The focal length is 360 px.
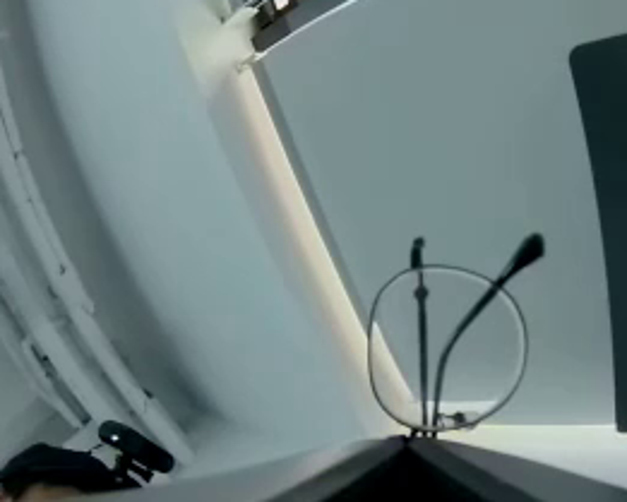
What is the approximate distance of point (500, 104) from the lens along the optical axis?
1.963ft

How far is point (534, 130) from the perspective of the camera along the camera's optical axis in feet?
1.898

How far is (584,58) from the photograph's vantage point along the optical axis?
366mm

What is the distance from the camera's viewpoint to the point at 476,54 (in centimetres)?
58.6

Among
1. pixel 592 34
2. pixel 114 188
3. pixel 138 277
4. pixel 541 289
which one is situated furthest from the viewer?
pixel 138 277

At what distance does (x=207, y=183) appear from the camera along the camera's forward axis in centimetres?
99.8

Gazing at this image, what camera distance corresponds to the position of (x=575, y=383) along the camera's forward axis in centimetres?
73.2

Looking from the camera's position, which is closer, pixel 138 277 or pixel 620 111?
pixel 620 111

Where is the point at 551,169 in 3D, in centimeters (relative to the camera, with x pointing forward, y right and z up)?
(58.7, 44.9, 16.3)

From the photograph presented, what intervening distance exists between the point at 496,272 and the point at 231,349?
991mm

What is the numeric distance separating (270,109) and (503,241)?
671mm

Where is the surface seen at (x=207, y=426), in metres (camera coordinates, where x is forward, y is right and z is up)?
(1.813, -0.575, -0.891)

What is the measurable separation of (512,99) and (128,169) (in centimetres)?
120.7

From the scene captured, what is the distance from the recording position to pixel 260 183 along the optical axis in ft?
3.133

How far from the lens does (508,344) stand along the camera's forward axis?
80.0cm

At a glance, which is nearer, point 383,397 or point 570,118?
point 570,118

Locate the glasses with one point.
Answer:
(448,339)

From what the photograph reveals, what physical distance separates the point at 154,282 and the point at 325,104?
1048 millimetres
